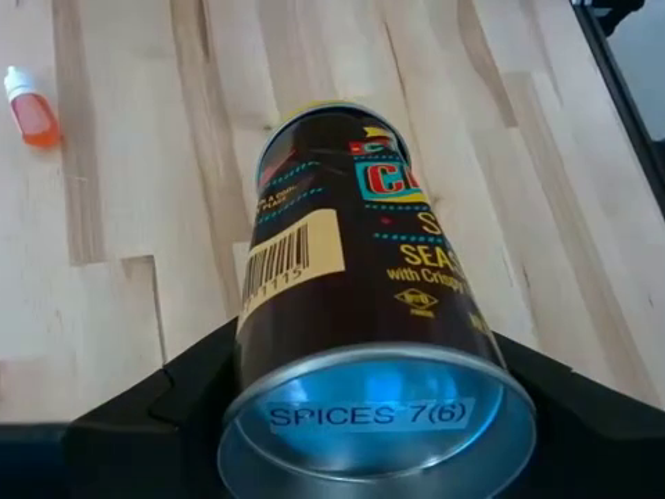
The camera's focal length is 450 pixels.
How far does the camera sit from the spot at (561, 476)? Use centimetres. Answer in a sentence. The estimated depth of the spot at (561, 476) from the camera is 6.5cm.
How far does the camera sit from the spot at (557, 100)? Use centimetres. Answer in a sentence. The estimated depth of the spot at (557, 100) from the camera is 35.5cm.
How far does the camera sit from the spot at (399, 49)? Use centimetres. Answer in a sentence. The estimated depth of the spot at (399, 49) from the camera is 33.3cm.
How far does the camera sit from the spot at (475, 33)? Use centimetres. Answer in a sentence. The estimated depth of the spot at (475, 33) from the camera is 35.6cm.
